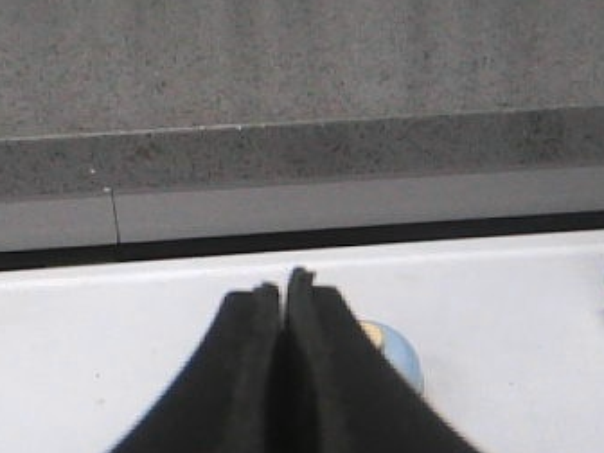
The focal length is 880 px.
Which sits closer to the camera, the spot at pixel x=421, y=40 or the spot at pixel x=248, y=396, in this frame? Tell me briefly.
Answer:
That would be the spot at pixel x=248, y=396.
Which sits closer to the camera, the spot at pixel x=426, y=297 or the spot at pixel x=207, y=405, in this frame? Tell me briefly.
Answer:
That would be the spot at pixel x=207, y=405.
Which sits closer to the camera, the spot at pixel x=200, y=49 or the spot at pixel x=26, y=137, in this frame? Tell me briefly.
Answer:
That would be the spot at pixel x=26, y=137.
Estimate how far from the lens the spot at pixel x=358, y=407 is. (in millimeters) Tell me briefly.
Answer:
88 millimetres, roughly.
